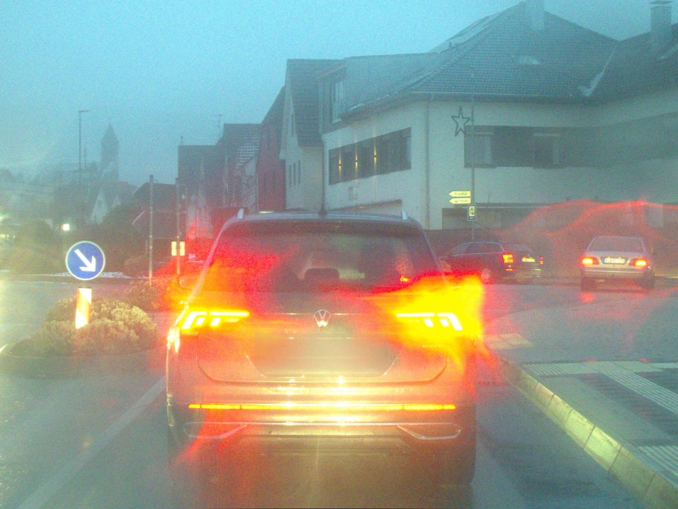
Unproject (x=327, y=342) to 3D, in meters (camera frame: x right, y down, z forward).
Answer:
(-0.06, 0.46, 7.76)

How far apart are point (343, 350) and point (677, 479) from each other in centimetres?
201

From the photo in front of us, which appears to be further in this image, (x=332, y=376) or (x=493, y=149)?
(x=493, y=149)

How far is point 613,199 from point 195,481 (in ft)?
179

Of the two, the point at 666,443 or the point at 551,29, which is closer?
the point at 666,443

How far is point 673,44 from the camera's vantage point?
59.1 metres

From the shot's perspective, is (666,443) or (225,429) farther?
(666,443)

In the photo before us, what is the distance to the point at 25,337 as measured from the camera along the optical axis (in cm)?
1626

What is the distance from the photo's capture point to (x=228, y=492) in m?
7.72

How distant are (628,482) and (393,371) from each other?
2.06m

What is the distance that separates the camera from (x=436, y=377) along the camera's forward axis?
7.73 meters

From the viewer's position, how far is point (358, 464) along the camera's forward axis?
7701mm

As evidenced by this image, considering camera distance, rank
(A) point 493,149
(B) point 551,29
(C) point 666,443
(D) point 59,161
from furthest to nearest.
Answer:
(B) point 551,29, (A) point 493,149, (D) point 59,161, (C) point 666,443

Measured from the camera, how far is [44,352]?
15.9 meters

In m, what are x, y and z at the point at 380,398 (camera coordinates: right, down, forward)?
(0.22, 0.75, 7.67)

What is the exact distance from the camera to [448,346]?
7775 mm

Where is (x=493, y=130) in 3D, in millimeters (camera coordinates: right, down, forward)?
(6418, -5120, 60286)

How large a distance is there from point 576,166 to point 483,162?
4084 mm

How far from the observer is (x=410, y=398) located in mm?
7729

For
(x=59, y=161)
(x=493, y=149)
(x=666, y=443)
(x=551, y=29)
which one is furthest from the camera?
(x=551, y=29)

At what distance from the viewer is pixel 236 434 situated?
7.66 metres

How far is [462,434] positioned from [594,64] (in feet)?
190

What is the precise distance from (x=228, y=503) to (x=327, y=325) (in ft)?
3.50
